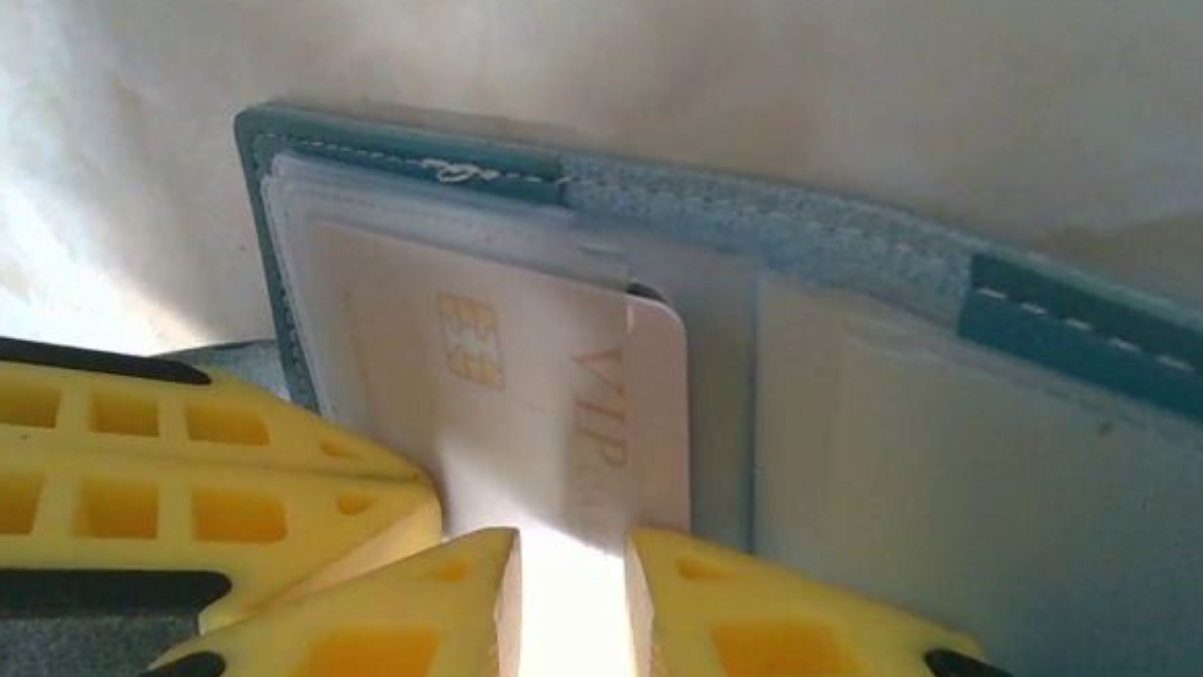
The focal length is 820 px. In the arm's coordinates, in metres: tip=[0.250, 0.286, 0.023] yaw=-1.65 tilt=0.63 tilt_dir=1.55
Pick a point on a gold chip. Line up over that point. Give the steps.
Gold chip: at (471, 337)
Where the gripper would land: (598, 542)
Offset right in the image ~ -0.019 m
Offset up in the image ~ 0.022 m
Image right, in the arm's axes = (cos(yaw), sin(yaw)) = (cos(-1.65), sin(-1.65)) = (-0.079, -0.997)
Image up, in the arm's axes = (-sin(yaw), cos(yaw)) = (0.997, -0.079)
Move = offset right * image right + offset up * image up = -0.019 * (-0.079, -0.997) + 0.022 * (0.997, -0.079) = (0.023, 0.017) m
Goal = tip + move = (0.250, 0.286) + (0.023, 0.017) = (0.273, 0.303) m
Distance to move = sqrt(0.023**2 + 0.017**2) = 0.029 m
Already lined up (within 0.02 m)? 0.029 >= 0.02, so no
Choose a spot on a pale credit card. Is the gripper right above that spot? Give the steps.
Pale credit card: at (529, 374)
Where the gripper would land: (598, 542)
Offset right in the image ~ -0.010 m
Offset up in the image ~ 0.020 m
Image right, in the arm's axes = (cos(yaw), sin(yaw)) = (cos(-1.65), sin(-1.65)) = (-0.079, -0.997)
Image up, in the arm's axes = (-sin(yaw), cos(yaw)) = (0.997, -0.079)
Move = offset right * image right + offset up * image up = -0.010 * (-0.079, -0.997) + 0.020 * (0.997, -0.079) = (0.021, 0.008) m
Goal = tip + move = (0.250, 0.286) + (0.021, 0.008) = (0.271, 0.294) m
Distance to move = sqrt(0.021**2 + 0.008**2) = 0.022 m
Lined up (within 0.02 m)? 0.022 >= 0.02, so no
